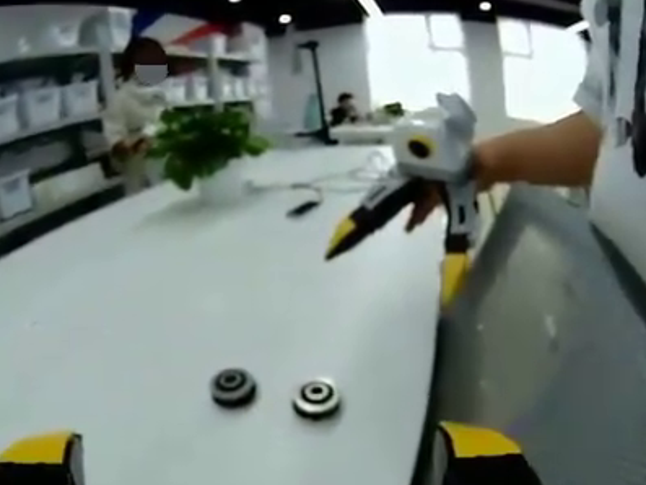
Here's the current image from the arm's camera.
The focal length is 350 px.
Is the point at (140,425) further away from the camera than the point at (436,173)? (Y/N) N.
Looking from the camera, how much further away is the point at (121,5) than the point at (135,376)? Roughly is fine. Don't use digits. Eighty-five inches.
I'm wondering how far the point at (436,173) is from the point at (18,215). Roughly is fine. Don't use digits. Ninety-five inches.
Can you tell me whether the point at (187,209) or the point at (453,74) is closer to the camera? The point at (187,209).
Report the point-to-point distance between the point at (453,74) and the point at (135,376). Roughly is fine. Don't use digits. Two hundred inches.
